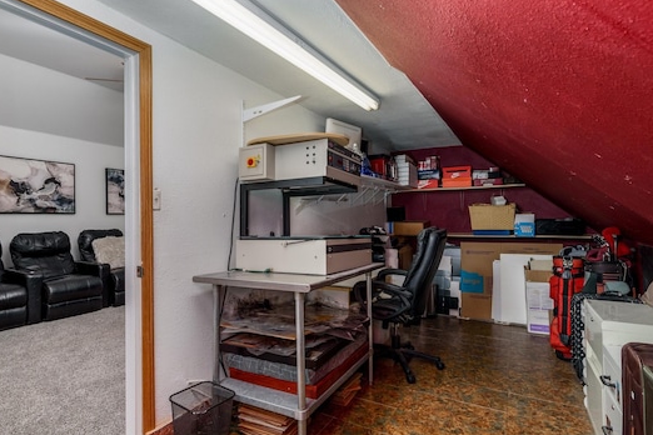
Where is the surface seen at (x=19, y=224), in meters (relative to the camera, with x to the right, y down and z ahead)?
(-4.02, 0.09, 4.48)

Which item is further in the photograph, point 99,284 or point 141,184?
point 99,284

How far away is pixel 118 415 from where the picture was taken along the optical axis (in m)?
2.08

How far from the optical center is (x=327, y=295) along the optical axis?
2.66m

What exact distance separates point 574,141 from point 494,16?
2.19 ft

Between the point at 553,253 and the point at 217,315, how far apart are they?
367 cm

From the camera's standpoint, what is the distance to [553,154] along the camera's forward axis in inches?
63.9

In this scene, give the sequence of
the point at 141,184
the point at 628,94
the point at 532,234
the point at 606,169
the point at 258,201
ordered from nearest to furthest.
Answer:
the point at 628,94 < the point at 606,169 < the point at 141,184 < the point at 258,201 < the point at 532,234

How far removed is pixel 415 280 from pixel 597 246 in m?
2.12

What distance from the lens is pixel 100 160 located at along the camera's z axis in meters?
5.36

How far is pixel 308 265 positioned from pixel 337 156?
70 cm

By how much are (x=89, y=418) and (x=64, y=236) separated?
12.0 feet

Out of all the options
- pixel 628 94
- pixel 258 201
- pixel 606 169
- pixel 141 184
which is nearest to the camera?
pixel 628 94

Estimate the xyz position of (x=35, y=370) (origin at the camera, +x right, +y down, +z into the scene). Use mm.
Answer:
(-2237, 1176, 2651)

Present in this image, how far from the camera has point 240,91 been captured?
2.42 metres

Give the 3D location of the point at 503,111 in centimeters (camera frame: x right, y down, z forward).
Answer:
(70, -42, 149)

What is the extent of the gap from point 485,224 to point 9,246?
5.89 metres

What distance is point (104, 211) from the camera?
5468 mm

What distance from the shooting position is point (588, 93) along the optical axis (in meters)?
0.74

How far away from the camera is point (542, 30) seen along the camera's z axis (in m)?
0.64

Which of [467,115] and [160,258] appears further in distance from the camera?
[467,115]

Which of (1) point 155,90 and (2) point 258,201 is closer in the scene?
(1) point 155,90

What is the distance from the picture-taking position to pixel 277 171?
225cm
